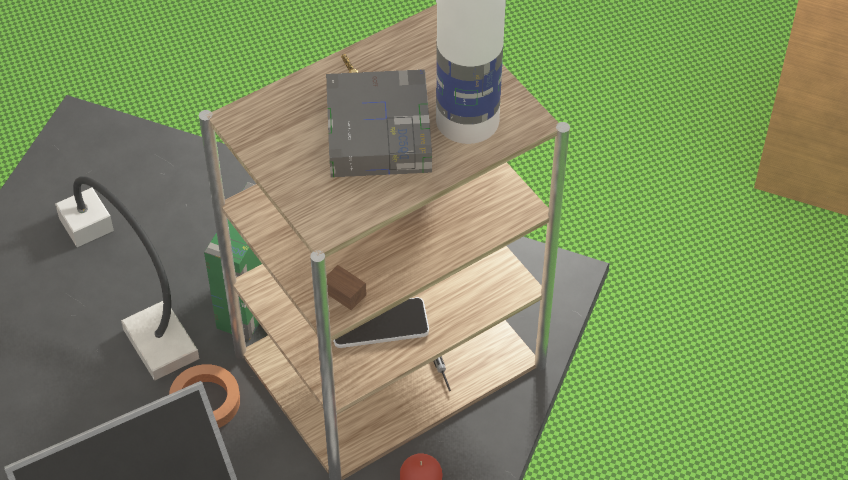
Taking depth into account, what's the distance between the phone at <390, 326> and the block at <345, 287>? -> 0.24 m
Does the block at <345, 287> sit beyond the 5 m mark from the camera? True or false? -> false
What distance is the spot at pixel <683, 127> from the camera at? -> 4.35 m
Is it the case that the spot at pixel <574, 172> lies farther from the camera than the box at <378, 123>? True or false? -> true
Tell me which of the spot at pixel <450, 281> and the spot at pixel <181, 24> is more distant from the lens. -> the spot at pixel <181, 24>
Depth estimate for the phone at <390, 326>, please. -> 2.69 m
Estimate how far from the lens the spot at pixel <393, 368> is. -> 2.66 m
